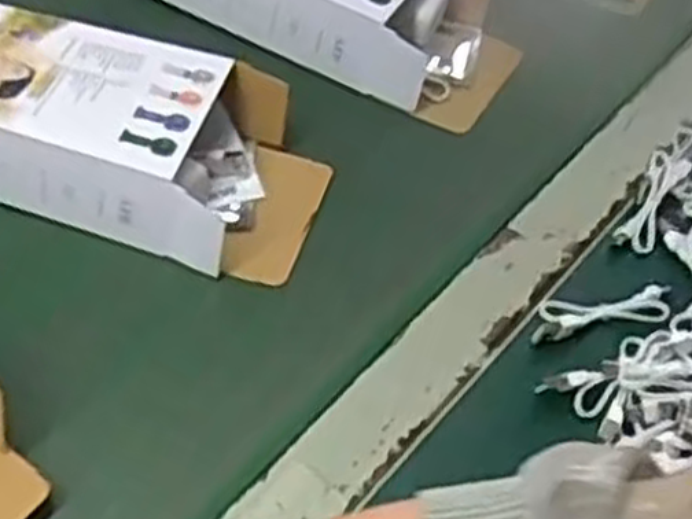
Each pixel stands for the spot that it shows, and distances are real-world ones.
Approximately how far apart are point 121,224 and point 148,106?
6.4 centimetres

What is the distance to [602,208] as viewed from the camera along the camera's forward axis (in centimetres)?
58.7

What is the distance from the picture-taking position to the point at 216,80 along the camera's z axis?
55.7 cm

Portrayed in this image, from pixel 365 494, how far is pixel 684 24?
1.392 feet

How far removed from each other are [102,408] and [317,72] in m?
0.27

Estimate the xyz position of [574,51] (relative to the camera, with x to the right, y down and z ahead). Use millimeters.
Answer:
(148, -136, 691)

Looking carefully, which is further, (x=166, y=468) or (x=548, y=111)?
(x=548, y=111)

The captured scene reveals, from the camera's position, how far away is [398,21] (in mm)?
616

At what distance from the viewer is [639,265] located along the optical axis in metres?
0.55

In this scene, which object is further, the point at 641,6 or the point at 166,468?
the point at 641,6

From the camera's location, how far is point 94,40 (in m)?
0.57

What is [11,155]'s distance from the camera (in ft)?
1.73

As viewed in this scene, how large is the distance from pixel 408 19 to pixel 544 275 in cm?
18.0

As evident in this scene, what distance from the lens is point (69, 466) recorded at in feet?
1.49

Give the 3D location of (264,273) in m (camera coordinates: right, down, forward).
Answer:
(-0.043, 0.007, 0.537)

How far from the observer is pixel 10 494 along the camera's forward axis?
1.431 feet

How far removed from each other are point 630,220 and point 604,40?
181 mm

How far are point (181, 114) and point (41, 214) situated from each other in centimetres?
9.3

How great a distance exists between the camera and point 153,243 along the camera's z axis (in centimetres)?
53.7

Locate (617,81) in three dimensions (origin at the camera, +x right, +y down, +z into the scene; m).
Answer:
(0.177, -0.117, 0.696)
